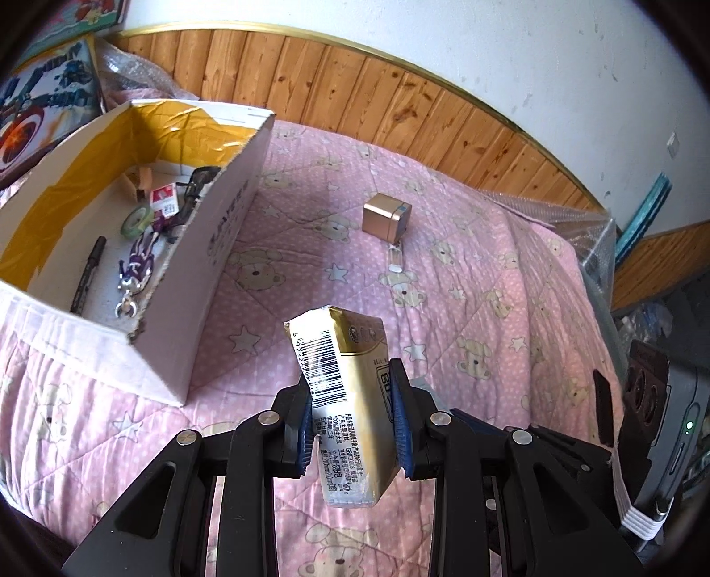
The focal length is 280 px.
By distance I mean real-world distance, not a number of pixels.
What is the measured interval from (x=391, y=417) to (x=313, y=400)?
1.23 inches

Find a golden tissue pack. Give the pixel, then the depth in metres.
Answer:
[351, 400], 0.085 metres

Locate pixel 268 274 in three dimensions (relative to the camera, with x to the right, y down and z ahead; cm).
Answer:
(-9.0, -1.5, 27.9)

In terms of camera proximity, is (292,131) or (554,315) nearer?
(554,315)

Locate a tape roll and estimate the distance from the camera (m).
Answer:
(137, 220), 0.232 m

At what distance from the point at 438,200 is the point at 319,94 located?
1.180 ft

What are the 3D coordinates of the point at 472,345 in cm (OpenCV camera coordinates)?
(14.8, 7.1, 32.0)

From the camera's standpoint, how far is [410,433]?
2.85 inches

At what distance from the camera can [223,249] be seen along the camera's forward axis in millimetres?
227

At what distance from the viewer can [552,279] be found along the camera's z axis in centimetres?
55.7

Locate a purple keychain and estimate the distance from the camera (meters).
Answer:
[136, 266], 0.204 meters

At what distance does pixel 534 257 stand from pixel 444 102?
0.428 meters

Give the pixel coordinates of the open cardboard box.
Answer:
(208, 284)

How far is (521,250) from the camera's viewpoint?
0.569 meters

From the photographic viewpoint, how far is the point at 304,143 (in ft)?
1.625

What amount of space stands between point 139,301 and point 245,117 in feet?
0.791

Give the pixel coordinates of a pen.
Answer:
[87,275]

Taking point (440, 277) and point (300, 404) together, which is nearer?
point (300, 404)

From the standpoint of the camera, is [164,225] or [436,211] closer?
[164,225]

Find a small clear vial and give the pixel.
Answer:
[395, 259]

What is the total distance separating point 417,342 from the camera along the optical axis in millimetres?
292

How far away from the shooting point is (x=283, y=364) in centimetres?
22.6

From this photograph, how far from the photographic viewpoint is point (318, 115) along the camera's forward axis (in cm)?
54.9
